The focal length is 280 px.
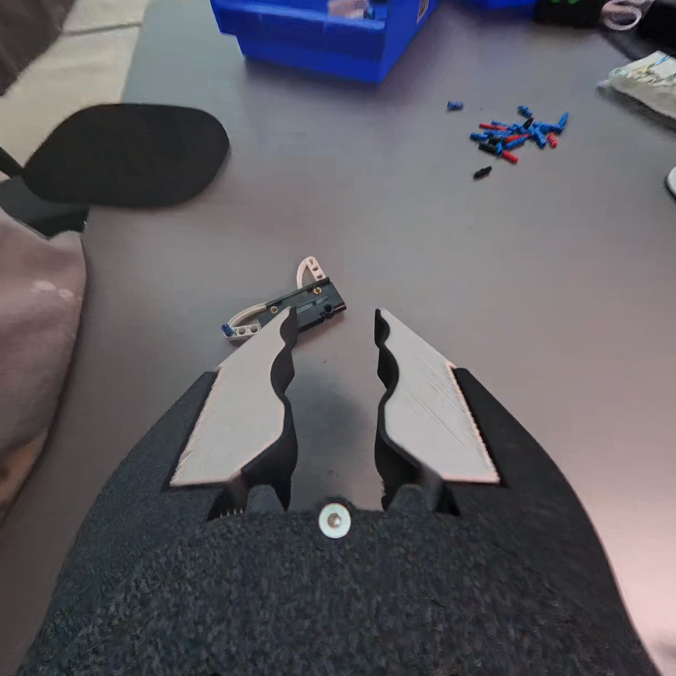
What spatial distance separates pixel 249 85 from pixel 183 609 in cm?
44.9

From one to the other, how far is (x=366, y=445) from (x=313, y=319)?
84 millimetres

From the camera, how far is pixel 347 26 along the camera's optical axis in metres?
0.28

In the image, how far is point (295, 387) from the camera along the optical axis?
0.18m

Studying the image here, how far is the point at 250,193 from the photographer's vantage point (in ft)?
0.84

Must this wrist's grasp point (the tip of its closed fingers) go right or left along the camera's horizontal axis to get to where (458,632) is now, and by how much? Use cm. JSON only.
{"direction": "right", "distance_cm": 1.7}

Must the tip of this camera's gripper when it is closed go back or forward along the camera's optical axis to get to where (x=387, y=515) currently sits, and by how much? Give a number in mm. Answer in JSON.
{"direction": "back", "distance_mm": 100}

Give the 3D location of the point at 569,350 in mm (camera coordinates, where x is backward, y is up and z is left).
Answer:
(-181, -8, -147)

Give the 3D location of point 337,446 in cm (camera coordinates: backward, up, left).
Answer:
(-16.3, -6.2, 0.0)

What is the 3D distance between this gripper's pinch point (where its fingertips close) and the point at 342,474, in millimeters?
90

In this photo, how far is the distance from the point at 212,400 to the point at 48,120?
7.572 feet

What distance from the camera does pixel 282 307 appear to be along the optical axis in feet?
0.63

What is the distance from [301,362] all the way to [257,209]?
0.15m

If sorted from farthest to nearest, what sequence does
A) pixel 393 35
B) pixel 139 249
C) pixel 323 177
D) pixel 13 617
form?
1. pixel 393 35
2. pixel 323 177
3. pixel 139 249
4. pixel 13 617

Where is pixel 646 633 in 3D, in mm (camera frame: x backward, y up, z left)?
(-125, -130, -136)

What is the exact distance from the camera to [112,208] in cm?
25.4

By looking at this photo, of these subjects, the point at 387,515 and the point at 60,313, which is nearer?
the point at 387,515

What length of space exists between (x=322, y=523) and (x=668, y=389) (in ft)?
0.76

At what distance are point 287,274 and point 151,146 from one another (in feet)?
0.63

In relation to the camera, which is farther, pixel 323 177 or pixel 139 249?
pixel 323 177

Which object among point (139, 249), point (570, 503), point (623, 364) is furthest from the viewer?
point (139, 249)

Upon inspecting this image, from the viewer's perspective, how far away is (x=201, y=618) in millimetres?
41

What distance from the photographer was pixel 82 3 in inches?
85.58

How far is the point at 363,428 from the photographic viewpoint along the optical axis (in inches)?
6.55

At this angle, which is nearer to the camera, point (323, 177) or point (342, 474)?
point (342, 474)

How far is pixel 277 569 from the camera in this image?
0.05m

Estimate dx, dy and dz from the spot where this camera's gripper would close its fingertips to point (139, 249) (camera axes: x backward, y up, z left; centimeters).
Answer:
(-7.9, 5.8, 16.2)
